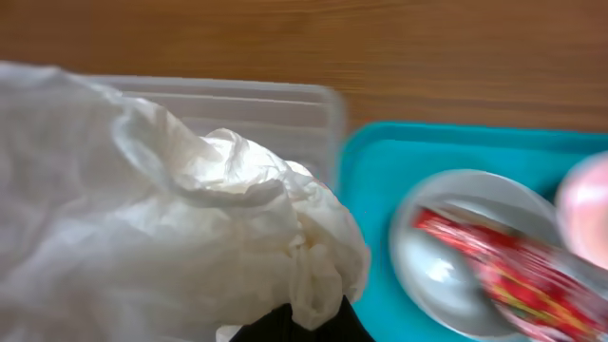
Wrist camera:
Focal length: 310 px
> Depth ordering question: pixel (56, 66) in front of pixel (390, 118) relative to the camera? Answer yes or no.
no
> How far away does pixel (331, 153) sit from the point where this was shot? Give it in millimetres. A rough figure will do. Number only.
211
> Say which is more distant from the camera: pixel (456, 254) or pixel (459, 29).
pixel (459, 29)
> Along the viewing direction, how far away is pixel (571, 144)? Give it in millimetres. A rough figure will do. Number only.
276
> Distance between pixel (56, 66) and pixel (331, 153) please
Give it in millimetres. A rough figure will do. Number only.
452
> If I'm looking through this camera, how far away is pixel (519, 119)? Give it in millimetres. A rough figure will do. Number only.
304
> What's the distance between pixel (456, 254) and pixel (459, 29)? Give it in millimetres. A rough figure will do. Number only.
259
